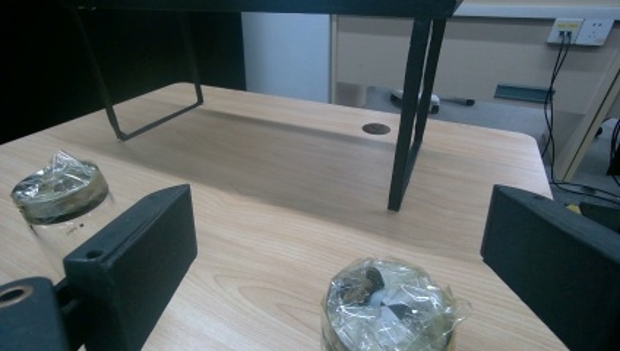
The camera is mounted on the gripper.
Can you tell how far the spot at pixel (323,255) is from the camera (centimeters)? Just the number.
37.0
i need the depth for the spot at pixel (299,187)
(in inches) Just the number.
19.3
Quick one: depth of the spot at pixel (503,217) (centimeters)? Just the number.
8.7
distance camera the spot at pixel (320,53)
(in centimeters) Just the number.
181.3
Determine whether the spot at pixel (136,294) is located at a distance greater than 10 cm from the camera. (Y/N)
N
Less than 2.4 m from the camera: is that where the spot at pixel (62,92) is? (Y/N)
Y
